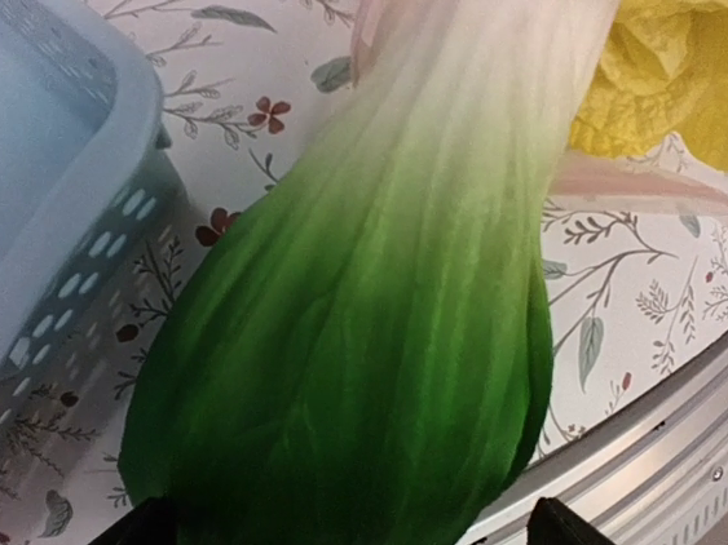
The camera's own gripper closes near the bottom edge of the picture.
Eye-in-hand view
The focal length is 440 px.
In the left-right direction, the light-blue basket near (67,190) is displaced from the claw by 4.8 centimeters to the left.
